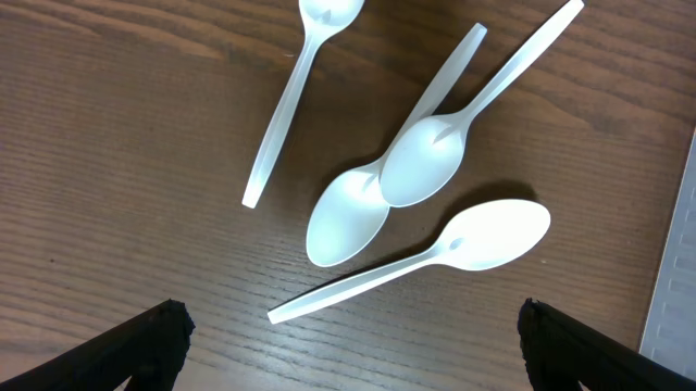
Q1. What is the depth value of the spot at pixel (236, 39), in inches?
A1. 8.1 inches

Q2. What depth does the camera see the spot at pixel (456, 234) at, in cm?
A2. 19.9 centimeters

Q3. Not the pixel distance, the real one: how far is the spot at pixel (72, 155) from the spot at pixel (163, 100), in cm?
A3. 6.3 centimeters

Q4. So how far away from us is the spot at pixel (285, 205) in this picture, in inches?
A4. 8.1 inches

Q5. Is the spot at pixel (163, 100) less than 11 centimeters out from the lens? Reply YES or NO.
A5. NO

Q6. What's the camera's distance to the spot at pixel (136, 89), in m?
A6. 0.204 meters

